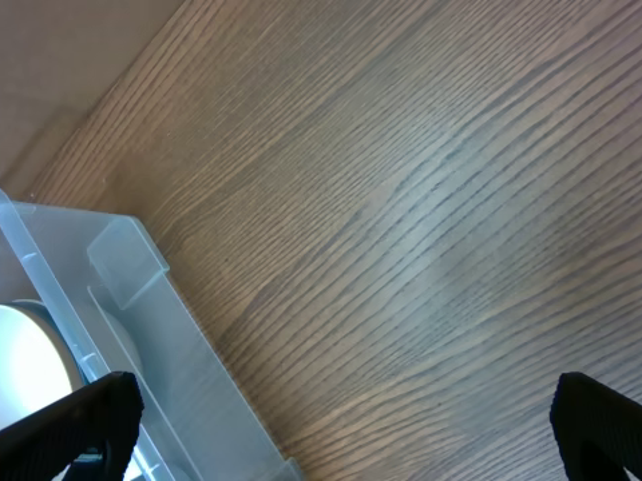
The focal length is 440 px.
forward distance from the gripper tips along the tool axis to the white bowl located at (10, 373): 23cm
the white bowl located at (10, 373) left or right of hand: Left
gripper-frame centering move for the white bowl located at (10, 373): Left by 30cm / down by 20cm
